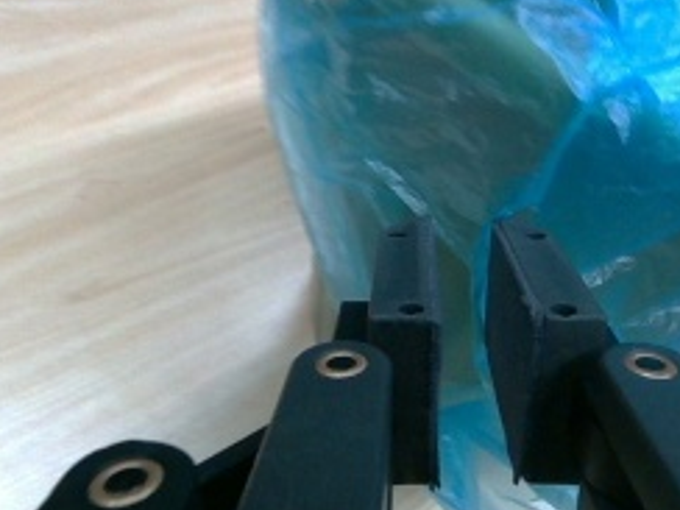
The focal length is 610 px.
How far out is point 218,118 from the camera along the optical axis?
0.372 m

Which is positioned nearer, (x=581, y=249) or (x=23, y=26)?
(x=581, y=249)

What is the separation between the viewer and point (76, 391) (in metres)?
0.256

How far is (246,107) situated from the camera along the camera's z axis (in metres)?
0.383

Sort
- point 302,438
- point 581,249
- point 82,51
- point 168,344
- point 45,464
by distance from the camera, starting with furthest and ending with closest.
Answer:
point 82,51 > point 168,344 > point 45,464 > point 581,249 > point 302,438

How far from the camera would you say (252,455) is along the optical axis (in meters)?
0.070

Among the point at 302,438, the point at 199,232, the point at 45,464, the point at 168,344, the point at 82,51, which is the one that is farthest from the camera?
the point at 82,51

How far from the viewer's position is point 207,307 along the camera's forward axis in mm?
289

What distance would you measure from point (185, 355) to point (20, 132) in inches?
6.45

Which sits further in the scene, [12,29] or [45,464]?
[12,29]

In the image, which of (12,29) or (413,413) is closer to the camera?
(413,413)

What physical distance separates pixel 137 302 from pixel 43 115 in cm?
13.8

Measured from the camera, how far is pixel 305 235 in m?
0.325

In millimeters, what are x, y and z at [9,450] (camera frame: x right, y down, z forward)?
(-122, 73, 239)

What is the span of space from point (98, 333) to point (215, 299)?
51mm

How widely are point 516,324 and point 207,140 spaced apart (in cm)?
30.4

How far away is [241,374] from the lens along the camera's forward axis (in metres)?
0.270

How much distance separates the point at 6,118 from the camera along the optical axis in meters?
0.345

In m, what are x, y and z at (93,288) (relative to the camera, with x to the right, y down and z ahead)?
(-0.110, 0.015, 0.287)

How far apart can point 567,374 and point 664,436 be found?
19 millimetres

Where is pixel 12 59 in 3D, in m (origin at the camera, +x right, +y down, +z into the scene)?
(-0.191, -0.115, 0.376)

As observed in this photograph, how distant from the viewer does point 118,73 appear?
1.258ft

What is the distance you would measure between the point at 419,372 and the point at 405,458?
0.041 feet
